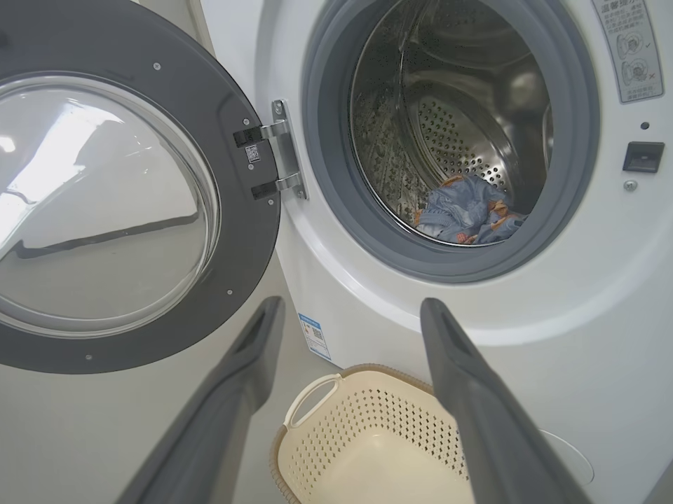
Along the viewing direction, how far away is the steel drum in mm?

654

